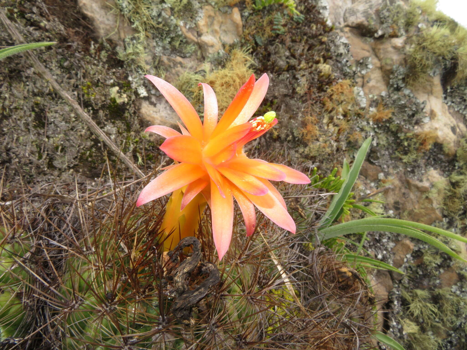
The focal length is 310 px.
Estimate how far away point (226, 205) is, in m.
0.119
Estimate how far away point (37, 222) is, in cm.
15.7
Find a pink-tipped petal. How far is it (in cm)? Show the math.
Location: (221, 219)
Edges: (221, 258), (224, 184)
Span in pixels = √((224 − 221)² + (258 − 184)²) = 74 px
Real span ≈ 2.8 cm
Depth = focal length × real span ÷ span in pixels = 310 × 2.8 ÷ 74 = 11.7 cm
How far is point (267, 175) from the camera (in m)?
0.129
